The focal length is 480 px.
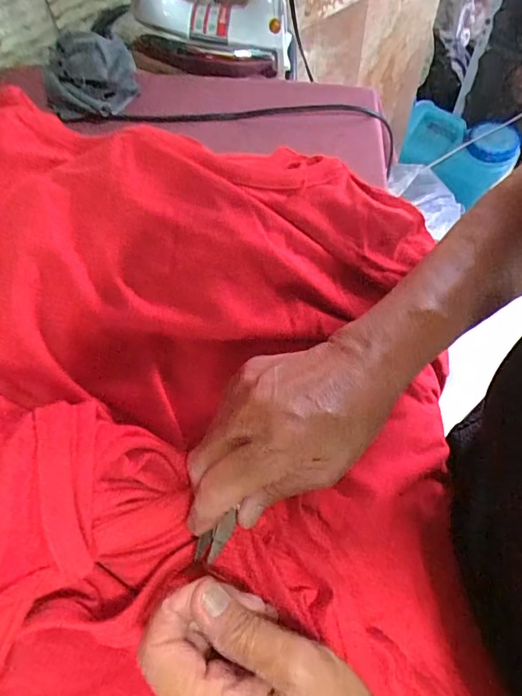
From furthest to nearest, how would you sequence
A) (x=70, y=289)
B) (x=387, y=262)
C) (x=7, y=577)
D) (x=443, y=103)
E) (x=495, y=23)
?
1. (x=443, y=103)
2. (x=495, y=23)
3. (x=387, y=262)
4. (x=70, y=289)
5. (x=7, y=577)

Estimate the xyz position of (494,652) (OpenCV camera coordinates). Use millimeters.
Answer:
(151, 196, 311)

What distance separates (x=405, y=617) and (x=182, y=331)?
214mm

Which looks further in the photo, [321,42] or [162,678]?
[321,42]

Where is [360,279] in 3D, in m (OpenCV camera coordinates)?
(0.074, -0.050, 0.357)

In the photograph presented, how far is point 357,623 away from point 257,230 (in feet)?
0.758

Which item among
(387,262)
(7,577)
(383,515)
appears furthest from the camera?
(387,262)

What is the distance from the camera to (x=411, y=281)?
314 mm

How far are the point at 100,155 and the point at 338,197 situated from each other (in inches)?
5.98

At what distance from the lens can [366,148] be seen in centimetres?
59.6

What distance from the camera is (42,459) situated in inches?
8.67

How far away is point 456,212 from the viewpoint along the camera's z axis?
45.26 inches

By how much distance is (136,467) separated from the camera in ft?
0.883

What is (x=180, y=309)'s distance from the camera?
0.282 meters

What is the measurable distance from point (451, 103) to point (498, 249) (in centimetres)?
150.7

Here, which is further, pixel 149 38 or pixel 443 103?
pixel 443 103

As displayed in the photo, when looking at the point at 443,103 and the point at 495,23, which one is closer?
the point at 495,23

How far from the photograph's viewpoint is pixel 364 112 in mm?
566

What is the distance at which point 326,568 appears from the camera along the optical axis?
0.274 metres

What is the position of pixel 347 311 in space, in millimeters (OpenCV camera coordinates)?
(64, -27, 353)

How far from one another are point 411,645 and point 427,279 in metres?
0.219

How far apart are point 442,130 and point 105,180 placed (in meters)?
1.201

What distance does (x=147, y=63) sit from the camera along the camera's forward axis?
2.124 feet
